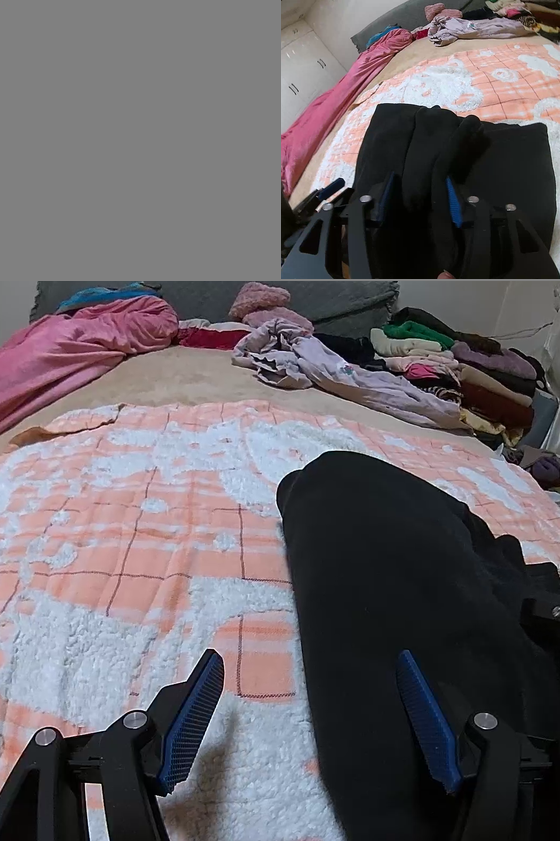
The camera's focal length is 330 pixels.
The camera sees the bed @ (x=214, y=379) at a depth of 67 cm.
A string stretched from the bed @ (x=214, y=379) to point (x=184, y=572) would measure 65 cm.
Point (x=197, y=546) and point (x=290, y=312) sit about 159 cm from each other.
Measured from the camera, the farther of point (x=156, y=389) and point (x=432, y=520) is point (x=156, y=389).
